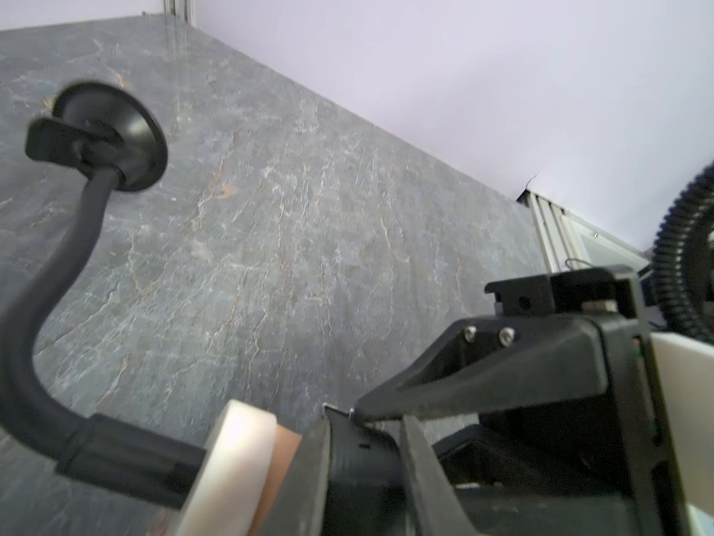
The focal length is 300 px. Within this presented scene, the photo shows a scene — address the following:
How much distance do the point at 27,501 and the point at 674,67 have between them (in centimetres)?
77.6

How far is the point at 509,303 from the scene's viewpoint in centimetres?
12.5

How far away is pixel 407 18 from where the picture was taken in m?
0.46

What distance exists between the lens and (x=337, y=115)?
50.2 centimetres

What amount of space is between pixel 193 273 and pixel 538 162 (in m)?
0.59

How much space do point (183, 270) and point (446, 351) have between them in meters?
0.20

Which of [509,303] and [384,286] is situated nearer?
[509,303]

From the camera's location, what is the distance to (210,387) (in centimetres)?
19.1

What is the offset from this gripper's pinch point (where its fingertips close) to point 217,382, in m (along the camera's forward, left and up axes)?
(0.098, 0.090, -0.020)

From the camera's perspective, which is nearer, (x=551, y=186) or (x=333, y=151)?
(x=333, y=151)

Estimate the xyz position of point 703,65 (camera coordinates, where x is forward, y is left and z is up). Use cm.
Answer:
(42.6, -49.6, 27.1)

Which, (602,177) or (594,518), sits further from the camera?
(602,177)

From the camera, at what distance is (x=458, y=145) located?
0.56 metres

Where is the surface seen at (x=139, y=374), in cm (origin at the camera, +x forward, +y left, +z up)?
(18.1, 13.1, -6.0)

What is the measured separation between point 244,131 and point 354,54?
26.0 centimetres

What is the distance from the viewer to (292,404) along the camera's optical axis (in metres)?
0.20

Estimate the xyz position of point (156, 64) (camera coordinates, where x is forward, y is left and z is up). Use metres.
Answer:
(0.399, 0.270, 0.257)

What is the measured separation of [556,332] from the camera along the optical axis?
0.09 m

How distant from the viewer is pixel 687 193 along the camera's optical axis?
114 mm

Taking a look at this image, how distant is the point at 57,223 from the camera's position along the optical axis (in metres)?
0.22

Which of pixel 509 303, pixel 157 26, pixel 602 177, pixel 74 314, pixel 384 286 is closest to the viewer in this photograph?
pixel 509 303

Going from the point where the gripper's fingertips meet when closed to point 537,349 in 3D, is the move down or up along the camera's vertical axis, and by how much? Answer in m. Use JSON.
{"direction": "up", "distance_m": 0.028}

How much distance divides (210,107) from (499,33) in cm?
43.3

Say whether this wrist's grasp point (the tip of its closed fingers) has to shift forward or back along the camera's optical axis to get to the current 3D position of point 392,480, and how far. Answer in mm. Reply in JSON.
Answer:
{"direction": "back", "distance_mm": 27}

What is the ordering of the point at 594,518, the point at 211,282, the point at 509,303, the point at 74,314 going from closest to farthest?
the point at 594,518 → the point at 509,303 → the point at 74,314 → the point at 211,282

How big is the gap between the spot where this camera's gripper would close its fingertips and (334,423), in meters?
0.01

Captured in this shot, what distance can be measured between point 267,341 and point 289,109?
1.201 ft
